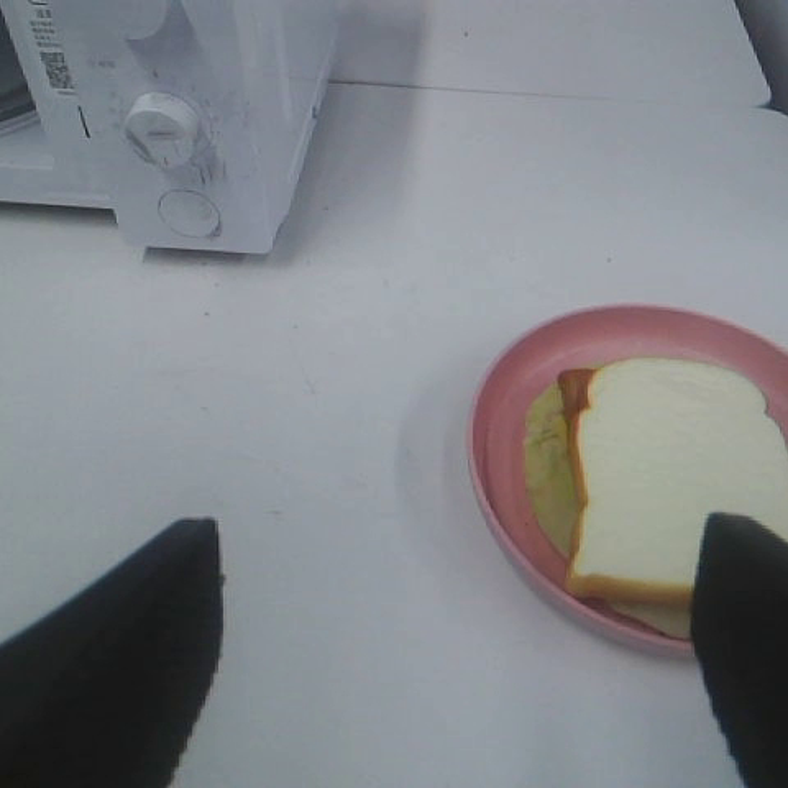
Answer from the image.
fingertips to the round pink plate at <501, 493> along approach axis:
25 centimetres.
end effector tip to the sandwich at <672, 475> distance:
26 centimetres.
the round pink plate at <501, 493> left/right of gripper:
Right.
